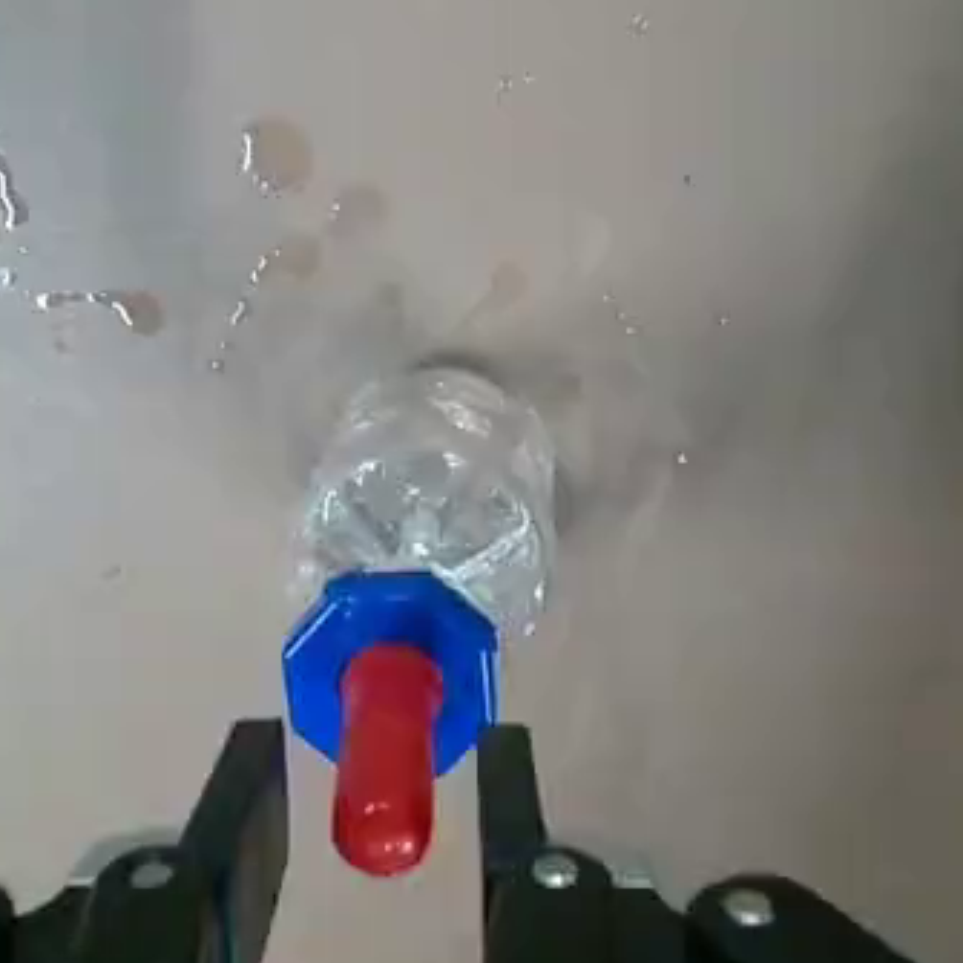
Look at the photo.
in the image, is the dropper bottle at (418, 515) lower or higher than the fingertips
higher
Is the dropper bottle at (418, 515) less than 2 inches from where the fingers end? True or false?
false
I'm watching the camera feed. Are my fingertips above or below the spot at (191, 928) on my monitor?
above
